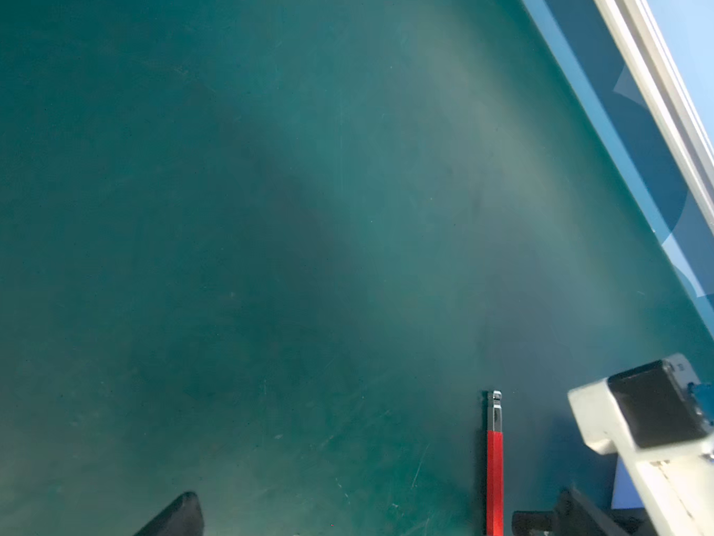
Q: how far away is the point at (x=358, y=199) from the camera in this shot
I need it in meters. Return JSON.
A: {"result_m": 0.230}
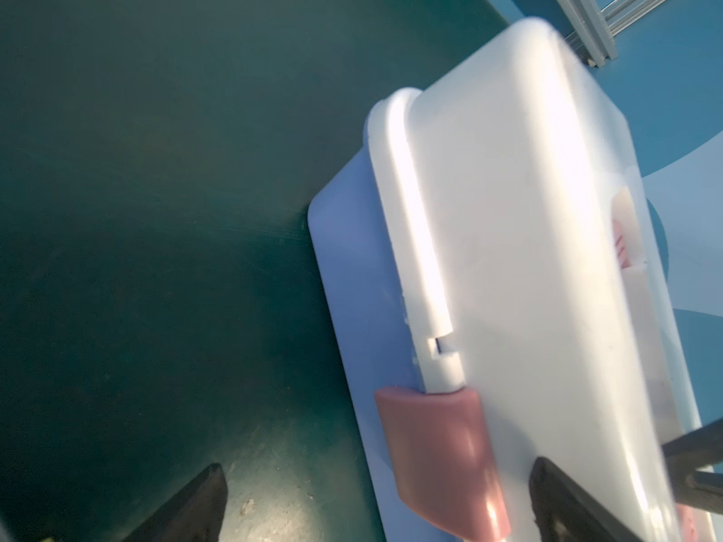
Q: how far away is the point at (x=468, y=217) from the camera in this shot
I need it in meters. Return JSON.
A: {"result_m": 0.095}
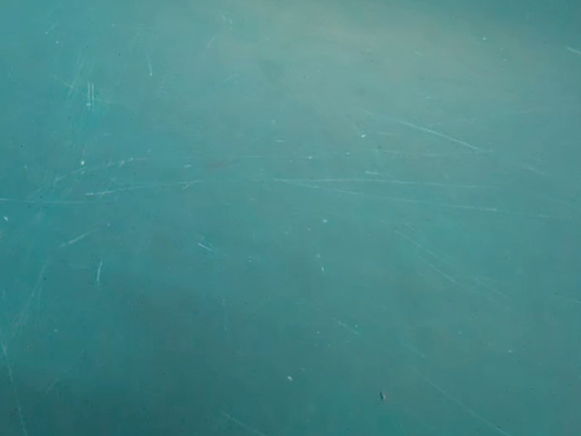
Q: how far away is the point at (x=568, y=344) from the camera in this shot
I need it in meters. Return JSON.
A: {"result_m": 0.207}
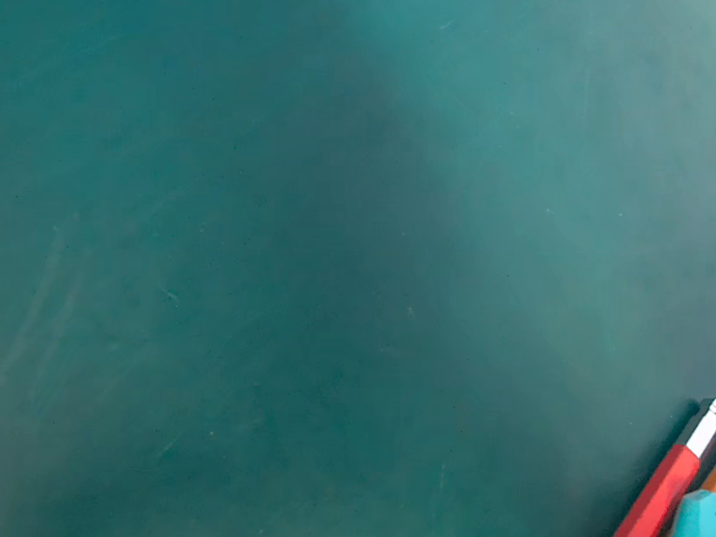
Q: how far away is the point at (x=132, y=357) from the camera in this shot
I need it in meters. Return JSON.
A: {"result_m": 0.145}
